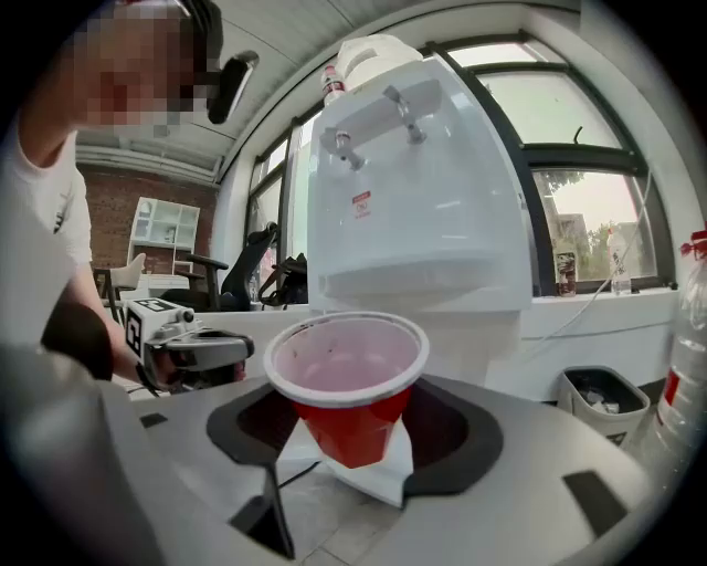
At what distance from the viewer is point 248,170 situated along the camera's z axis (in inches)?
72.01

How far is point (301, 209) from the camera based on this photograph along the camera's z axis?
134.3cm

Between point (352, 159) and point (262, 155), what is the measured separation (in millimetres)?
2725

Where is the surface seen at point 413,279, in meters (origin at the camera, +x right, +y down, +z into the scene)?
(0.052, -0.007, 0.142)

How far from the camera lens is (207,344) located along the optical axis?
0.437 ft

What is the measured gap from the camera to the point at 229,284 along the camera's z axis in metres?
1.09

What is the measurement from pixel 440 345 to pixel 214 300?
1.01 m

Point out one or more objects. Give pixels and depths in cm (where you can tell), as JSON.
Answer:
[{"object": "cup", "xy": [347, 380], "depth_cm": 10.7}, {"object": "white water dispenser", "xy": [415, 187]}]

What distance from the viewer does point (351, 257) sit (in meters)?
0.24

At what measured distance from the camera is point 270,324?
0.26 metres

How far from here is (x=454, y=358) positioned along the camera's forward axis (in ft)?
0.57

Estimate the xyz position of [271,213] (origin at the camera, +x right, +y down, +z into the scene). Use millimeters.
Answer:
(-944, -830, 1702)

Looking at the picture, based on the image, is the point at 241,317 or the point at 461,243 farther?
the point at 241,317

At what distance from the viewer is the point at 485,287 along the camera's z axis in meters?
0.13

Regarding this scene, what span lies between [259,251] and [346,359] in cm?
127.0

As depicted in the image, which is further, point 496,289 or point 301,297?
point 301,297

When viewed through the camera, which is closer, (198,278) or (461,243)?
(461,243)

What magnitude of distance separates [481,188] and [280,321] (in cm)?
33.2
